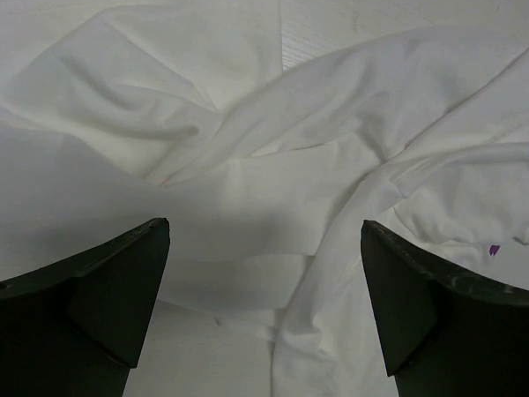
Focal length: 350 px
sideways move to the white cloth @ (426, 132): right by 4 in
axial distance tip to the white cloth: 4 in
